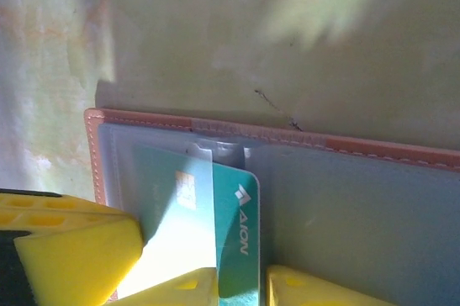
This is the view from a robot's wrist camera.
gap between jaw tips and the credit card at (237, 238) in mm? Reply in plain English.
Around 14 millimeters to the credit card at (237, 238).
